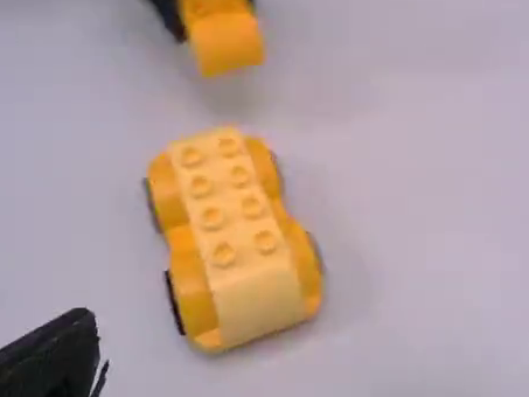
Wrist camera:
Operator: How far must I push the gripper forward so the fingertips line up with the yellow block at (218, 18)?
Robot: about 148 millimetres
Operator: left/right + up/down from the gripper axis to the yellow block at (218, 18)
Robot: left 46 millimetres, up 41 millimetres
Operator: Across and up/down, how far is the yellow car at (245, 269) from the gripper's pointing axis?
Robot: left 27 millimetres, down 35 millimetres
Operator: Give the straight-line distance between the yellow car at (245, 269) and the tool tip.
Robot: about 78 millimetres
